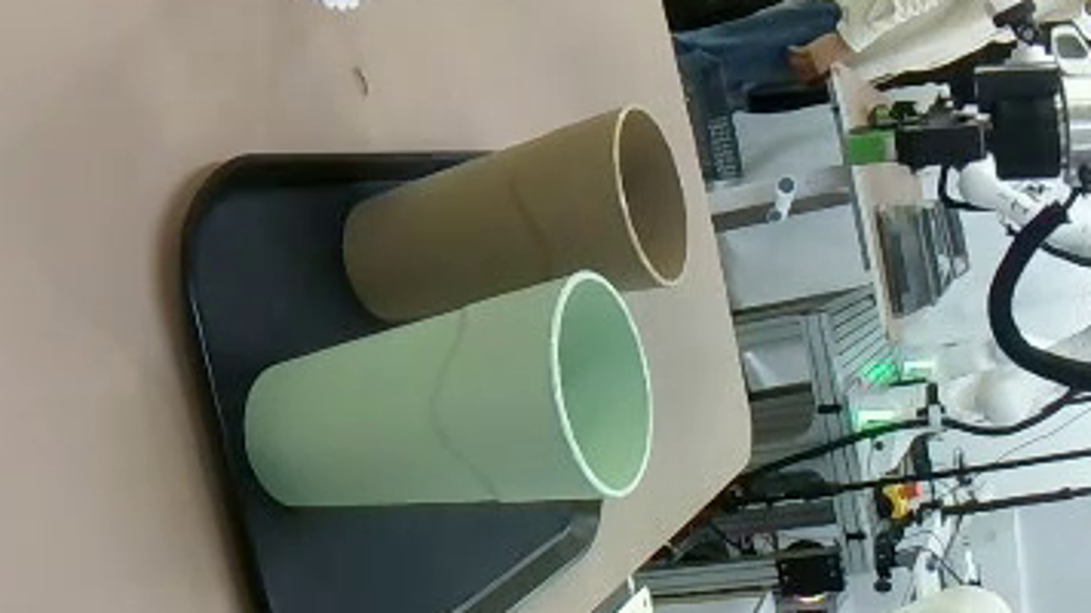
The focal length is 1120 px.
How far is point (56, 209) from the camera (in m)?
0.378
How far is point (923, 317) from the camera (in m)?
2.208
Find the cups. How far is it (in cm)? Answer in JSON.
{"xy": [455, 387], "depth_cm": 40.5}
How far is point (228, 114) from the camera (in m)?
0.471
